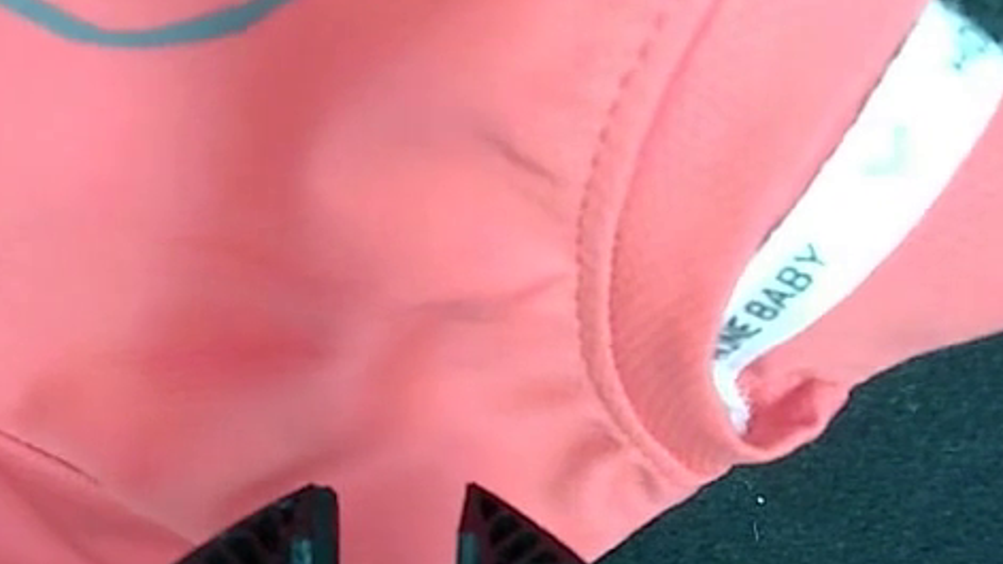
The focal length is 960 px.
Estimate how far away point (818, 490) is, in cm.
18.1
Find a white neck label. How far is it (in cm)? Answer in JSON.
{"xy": [848, 228], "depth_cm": 11.2}
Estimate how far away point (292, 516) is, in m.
0.13
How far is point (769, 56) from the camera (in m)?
0.10
